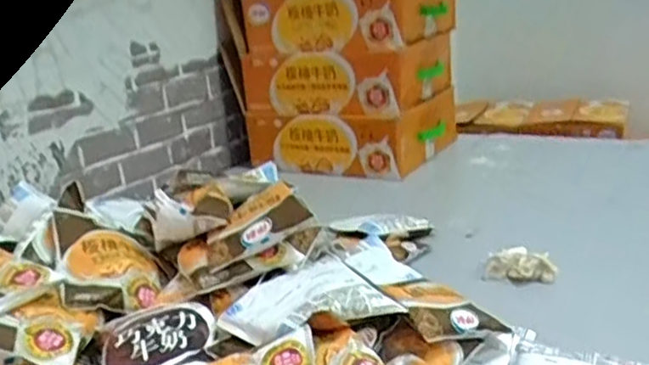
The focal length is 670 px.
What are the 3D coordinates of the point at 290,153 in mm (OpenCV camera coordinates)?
(-59, -51, 1169)

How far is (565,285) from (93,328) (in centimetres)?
104.8

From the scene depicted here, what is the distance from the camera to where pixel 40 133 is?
89.6 cm

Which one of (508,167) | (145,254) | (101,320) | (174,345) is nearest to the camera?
(174,345)

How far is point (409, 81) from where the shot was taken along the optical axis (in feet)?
3.552

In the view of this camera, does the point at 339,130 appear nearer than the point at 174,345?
No

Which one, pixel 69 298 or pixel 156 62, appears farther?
pixel 156 62

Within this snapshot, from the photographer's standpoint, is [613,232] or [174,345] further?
[613,232]

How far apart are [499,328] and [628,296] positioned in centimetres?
89.5

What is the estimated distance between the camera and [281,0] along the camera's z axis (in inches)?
44.25

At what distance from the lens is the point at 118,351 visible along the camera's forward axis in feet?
1.696

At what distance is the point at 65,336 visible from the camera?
0.512 meters

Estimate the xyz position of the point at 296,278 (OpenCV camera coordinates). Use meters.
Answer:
(-0.023, 0.079, 0.550)

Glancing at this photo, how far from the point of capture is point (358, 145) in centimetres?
110.0

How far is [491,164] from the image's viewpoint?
3.787 feet

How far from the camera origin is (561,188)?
45.43 inches

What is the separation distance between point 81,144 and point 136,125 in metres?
0.104

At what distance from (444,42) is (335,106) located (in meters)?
0.238

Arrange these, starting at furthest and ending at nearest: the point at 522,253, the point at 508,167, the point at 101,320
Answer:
the point at 508,167, the point at 522,253, the point at 101,320

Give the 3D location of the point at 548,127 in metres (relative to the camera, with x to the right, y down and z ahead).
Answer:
(0.565, -0.138, 1.686)

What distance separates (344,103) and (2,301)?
692 mm

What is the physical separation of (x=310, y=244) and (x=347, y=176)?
0.501 metres

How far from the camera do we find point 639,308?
1337 millimetres
